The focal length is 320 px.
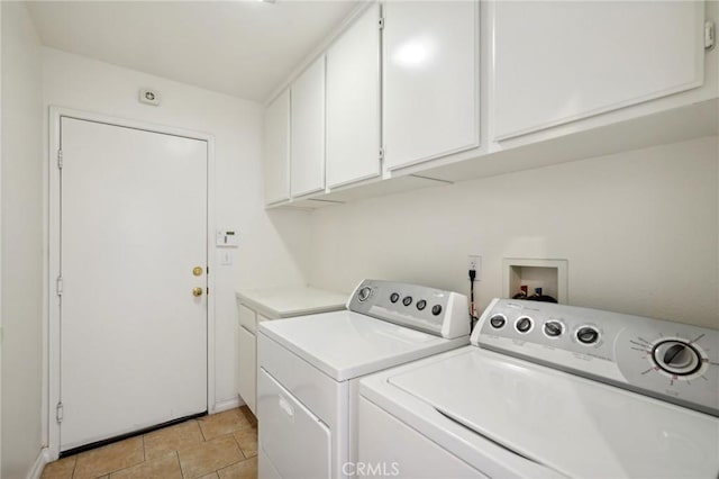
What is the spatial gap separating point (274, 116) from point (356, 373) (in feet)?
6.86

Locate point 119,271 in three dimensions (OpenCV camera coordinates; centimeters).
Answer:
(-158, 21, 211)

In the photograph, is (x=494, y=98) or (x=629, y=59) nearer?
(x=629, y=59)

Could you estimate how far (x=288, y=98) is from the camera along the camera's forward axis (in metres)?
2.24

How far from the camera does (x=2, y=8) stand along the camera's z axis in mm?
1295

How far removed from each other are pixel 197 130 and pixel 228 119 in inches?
10.4

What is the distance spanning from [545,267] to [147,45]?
95.4 inches

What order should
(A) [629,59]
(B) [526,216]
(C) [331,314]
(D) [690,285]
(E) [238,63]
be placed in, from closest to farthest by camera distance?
(A) [629,59], (D) [690,285], (B) [526,216], (C) [331,314], (E) [238,63]

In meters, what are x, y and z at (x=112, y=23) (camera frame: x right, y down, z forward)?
(-1.31, -1.15, 1.70)

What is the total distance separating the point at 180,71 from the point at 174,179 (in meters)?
0.73

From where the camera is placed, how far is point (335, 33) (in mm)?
1734

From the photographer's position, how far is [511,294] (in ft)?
4.38

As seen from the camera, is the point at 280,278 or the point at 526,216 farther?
the point at 280,278

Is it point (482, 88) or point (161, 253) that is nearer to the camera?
point (482, 88)

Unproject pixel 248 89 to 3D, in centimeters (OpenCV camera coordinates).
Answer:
(-84, -114, 243)

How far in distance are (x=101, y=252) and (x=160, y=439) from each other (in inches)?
49.9

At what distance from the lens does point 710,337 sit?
2.52 ft

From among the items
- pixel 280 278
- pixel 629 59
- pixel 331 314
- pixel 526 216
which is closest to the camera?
pixel 629 59

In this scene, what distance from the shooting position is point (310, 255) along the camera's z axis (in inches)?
113

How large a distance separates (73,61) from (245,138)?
3.56ft

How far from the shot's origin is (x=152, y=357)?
2199mm

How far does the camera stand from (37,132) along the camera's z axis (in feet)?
5.85

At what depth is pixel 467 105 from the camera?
108cm
